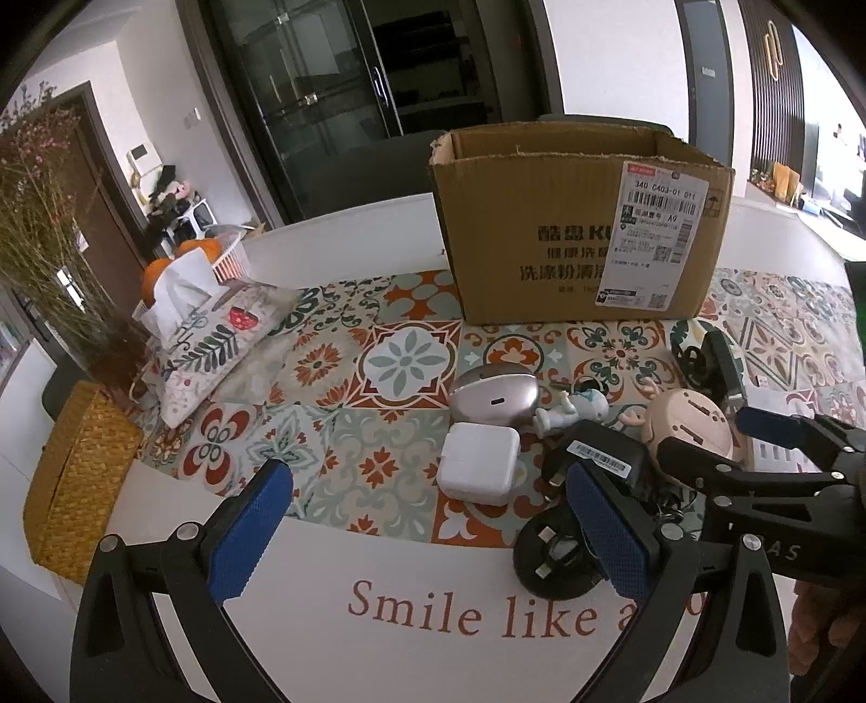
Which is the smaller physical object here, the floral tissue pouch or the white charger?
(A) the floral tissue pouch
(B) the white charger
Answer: B
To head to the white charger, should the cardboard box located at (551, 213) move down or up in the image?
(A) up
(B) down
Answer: B
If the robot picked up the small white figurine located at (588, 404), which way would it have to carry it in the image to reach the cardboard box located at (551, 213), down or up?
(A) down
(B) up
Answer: B
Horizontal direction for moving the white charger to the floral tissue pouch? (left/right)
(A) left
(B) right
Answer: A
